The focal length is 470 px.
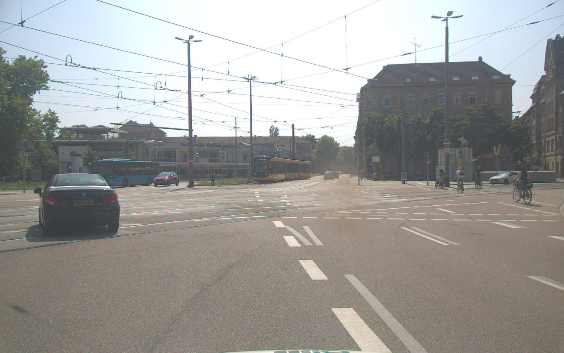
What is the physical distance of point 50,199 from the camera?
10465mm

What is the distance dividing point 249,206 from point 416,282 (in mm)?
13733

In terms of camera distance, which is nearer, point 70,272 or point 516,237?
point 70,272

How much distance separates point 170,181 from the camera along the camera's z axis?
52.6 meters

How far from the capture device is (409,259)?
28.4ft

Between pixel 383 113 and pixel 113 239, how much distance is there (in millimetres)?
72639

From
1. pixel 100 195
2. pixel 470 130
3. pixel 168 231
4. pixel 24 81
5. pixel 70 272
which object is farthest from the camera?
pixel 470 130

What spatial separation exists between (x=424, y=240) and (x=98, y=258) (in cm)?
689

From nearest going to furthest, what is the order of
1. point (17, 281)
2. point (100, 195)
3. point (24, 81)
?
point (17, 281) → point (100, 195) → point (24, 81)

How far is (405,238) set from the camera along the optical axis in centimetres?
1112

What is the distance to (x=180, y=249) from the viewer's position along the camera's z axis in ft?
30.2

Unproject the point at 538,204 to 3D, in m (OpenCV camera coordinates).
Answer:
(11.51, 1.32, 21.68)

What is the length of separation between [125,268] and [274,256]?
2607mm

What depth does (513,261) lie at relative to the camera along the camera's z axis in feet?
27.9

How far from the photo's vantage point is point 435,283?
679 centimetres

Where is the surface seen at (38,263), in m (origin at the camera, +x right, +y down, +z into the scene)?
(-4.10, 1.41, 7.83)

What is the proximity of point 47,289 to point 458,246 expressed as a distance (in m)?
7.73

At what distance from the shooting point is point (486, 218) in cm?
1564

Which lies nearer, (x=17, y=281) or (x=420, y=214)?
(x=17, y=281)

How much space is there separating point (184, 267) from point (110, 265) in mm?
1186

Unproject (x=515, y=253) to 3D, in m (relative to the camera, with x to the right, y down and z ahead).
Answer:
(4.51, 1.50, 9.36)

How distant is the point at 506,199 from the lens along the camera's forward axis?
2385 cm

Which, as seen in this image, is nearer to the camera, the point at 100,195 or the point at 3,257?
the point at 3,257
